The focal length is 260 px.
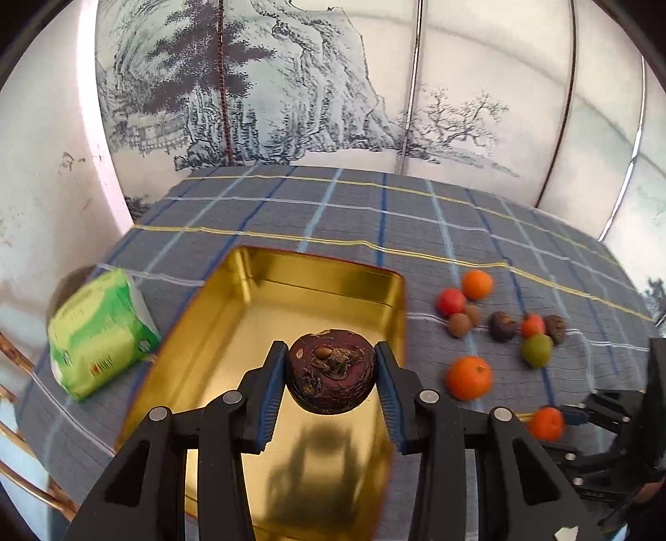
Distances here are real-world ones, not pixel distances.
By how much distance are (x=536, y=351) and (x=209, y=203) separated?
0.547 meters

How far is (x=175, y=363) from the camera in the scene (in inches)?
6.96

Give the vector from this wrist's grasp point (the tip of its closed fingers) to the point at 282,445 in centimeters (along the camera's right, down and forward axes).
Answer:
(-3.8, 9.0, 3.6)

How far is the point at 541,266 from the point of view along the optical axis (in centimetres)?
34.4

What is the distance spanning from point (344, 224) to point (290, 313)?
18.2 cm

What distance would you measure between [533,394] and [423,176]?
2.123 ft

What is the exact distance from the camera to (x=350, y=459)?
0.161m

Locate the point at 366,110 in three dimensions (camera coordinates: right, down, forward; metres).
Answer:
(0.093, -0.449, 0.556)

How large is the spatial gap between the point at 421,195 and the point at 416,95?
0.315 meters

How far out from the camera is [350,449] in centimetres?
16.7

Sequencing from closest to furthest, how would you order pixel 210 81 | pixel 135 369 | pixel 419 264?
pixel 135 369 → pixel 419 264 → pixel 210 81

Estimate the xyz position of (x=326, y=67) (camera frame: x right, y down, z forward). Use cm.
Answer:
(-1.1, -53.3, 46.9)

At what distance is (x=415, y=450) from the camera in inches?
2.53

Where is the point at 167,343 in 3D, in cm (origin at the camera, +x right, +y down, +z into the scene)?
(-12.8, 4.7, 16.7)

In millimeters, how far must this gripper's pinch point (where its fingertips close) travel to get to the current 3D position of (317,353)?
27

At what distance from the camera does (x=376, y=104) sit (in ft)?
1.773

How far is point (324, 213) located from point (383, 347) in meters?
0.326

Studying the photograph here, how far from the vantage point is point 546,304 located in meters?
0.277

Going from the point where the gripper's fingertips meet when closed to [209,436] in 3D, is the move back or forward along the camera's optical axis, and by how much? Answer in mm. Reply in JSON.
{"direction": "back", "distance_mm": 73}

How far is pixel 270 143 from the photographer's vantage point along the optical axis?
0.621 metres

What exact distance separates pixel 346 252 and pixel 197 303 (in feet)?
0.643

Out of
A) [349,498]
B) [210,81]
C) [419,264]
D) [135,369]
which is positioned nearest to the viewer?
[349,498]

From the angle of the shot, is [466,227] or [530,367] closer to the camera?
[530,367]

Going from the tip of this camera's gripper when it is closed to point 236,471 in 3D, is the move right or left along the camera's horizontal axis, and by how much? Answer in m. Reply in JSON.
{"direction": "left", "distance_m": 0.024}

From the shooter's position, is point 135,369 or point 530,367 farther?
point 530,367

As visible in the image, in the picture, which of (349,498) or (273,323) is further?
(273,323)

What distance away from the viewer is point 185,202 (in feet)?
1.426
